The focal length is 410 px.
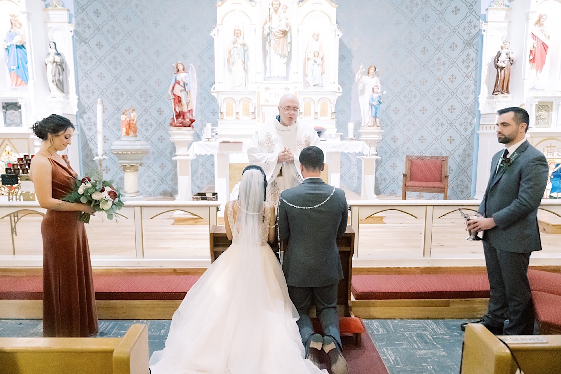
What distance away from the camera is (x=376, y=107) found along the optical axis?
823 cm

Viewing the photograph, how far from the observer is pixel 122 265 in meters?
4.18

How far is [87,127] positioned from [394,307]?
8060mm

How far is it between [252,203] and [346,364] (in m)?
1.16

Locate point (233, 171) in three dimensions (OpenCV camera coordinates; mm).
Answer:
(-830, -269, 7312)

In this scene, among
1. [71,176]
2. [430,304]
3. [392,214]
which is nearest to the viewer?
[71,176]

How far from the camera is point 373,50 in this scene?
9.27 m

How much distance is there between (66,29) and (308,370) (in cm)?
900

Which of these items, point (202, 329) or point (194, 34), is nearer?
point (202, 329)

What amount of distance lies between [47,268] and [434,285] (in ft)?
10.7

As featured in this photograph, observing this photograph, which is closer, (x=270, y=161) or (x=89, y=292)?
(x=89, y=292)

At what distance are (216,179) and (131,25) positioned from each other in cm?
451

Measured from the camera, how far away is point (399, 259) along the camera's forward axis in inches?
166

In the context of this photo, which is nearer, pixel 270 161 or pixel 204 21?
pixel 270 161

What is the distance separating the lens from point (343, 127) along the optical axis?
9.61m

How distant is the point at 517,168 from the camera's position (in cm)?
291

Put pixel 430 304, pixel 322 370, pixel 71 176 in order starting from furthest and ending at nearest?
pixel 430 304, pixel 71 176, pixel 322 370

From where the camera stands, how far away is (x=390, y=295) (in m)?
3.68

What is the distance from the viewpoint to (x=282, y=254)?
10.5 feet

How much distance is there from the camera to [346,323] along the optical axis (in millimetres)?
3092

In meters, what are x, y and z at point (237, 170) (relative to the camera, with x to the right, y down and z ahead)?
(-0.76, -0.29, 7.32)

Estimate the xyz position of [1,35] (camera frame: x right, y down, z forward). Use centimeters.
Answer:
(-573, -311, 842)

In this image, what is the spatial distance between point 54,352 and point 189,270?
277 centimetres
